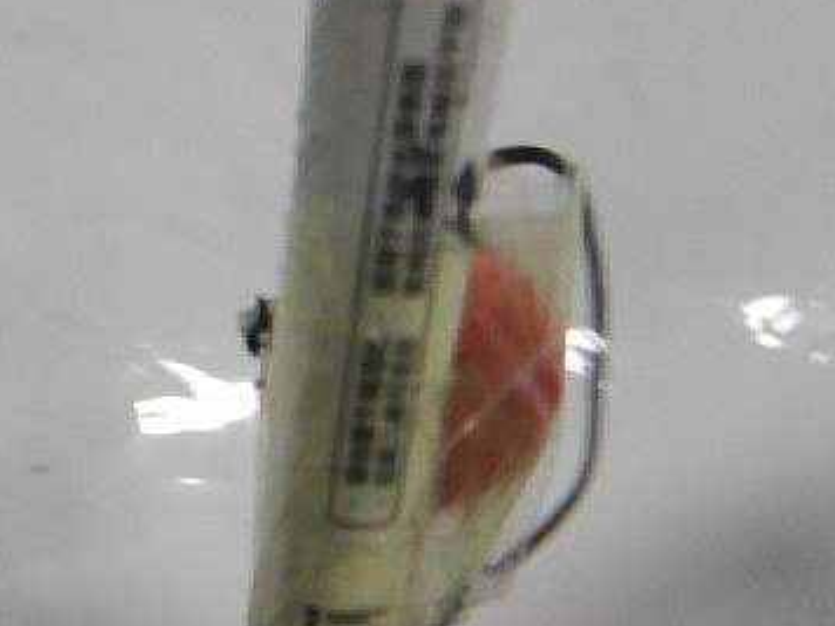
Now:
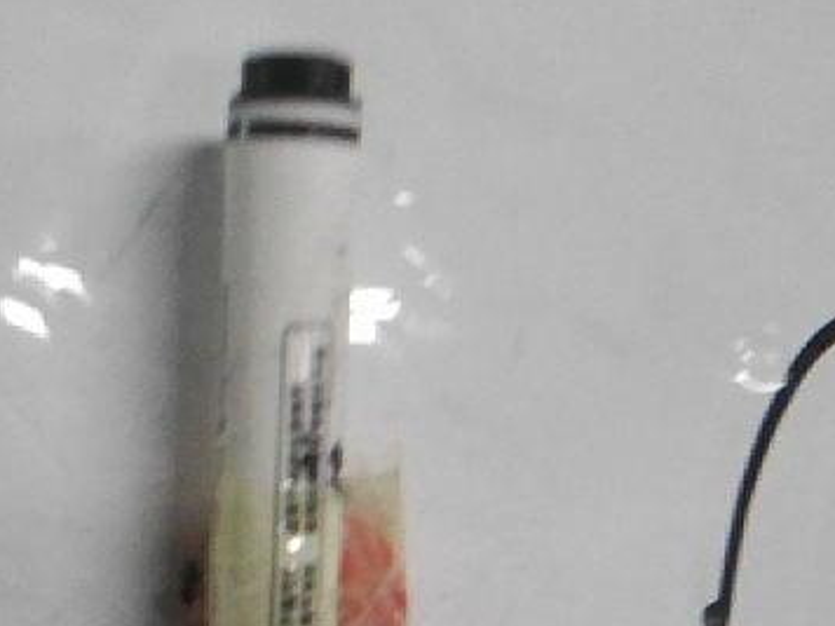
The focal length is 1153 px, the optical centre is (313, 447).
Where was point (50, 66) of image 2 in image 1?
out of view
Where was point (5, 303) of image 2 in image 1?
out of view
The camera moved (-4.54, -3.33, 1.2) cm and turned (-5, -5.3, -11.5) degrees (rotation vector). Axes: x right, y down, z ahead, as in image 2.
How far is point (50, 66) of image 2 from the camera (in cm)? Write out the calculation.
Same point in image 1: out of view, so can't triangulate
Depth ≈ 13.4 cm
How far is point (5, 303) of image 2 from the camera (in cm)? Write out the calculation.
Same point in image 1: out of view, so can't triangulate
Depth ≈ 13.9 cm
